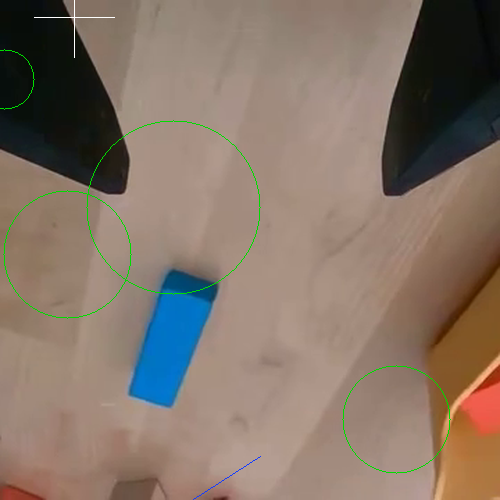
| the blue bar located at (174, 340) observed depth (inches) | 8.5 |
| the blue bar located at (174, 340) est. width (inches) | 1.0 |
